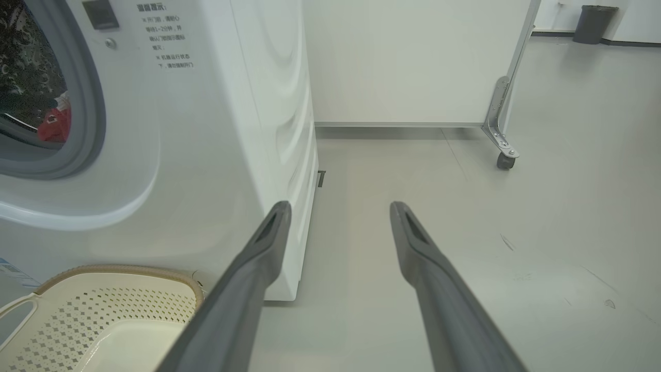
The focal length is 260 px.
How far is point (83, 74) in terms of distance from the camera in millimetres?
221

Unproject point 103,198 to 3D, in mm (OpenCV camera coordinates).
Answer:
(-301, -8, 324)

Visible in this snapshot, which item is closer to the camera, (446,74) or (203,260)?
(203,260)

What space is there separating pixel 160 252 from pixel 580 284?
2.481 feet

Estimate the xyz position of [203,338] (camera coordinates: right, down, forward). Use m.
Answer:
(-0.028, 0.030, 0.055)

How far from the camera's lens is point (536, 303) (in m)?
0.45

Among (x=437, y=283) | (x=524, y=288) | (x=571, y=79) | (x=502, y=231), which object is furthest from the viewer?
(x=571, y=79)

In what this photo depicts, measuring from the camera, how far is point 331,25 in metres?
0.70

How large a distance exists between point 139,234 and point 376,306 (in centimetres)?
40.5

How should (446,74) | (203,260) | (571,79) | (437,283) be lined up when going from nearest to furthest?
(437,283)
(203,260)
(446,74)
(571,79)

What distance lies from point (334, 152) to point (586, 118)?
107.6cm

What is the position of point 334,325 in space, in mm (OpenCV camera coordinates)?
(8, 219, 450)

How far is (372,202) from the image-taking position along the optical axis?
0.70 m

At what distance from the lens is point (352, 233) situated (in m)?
0.61

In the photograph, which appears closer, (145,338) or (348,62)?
(145,338)

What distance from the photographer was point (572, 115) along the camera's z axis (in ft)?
3.34

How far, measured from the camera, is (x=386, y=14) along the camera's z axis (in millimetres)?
669

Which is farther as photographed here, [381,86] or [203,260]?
[381,86]

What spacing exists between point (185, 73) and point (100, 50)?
8.7 centimetres

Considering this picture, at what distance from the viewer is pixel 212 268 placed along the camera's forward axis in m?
0.40

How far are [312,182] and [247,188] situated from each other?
0.39m

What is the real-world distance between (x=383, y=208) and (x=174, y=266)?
0.49 meters

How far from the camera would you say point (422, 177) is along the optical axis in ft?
2.50
